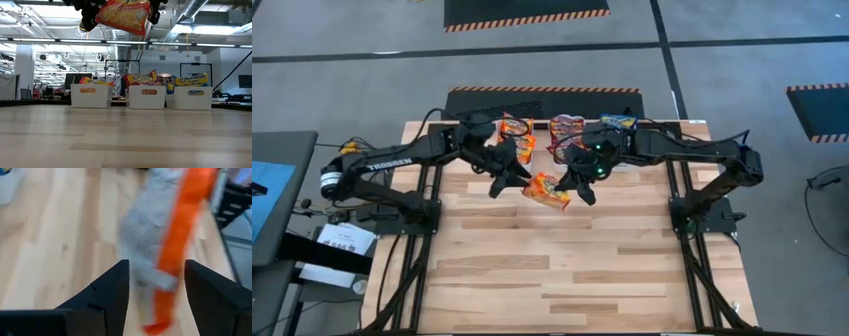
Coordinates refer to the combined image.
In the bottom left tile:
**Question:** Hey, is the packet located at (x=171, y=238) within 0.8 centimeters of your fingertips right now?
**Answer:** No.

